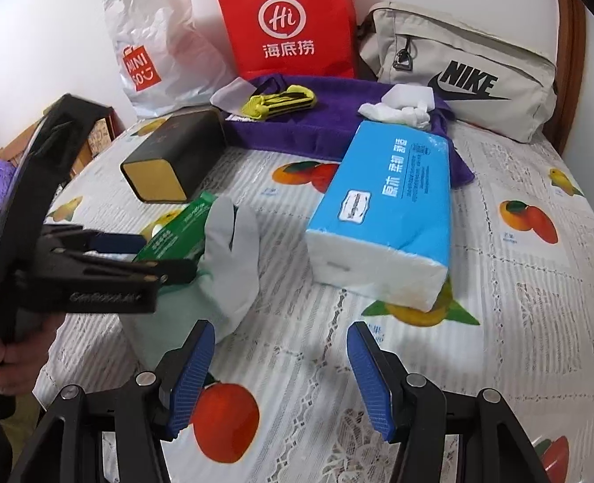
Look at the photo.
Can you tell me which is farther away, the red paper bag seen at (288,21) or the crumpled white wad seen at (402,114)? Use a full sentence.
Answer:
From the camera's viewpoint, the farther of the red paper bag seen at (288,21) and the crumpled white wad seen at (402,114) is the red paper bag.
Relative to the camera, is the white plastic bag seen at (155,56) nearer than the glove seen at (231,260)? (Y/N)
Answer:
N.
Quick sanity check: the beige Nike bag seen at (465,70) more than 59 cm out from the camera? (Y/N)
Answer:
N.
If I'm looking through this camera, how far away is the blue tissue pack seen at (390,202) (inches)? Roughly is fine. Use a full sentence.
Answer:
The range from the camera to the blue tissue pack seen at (390,202) is 6 in.
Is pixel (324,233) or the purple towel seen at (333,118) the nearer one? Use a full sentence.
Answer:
Depth-wise, of pixel (324,233) and the purple towel seen at (333,118), the nearer is pixel (324,233).
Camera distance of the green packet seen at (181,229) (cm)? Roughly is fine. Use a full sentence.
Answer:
The green packet seen at (181,229) lies at roughly 20 cm from the camera.
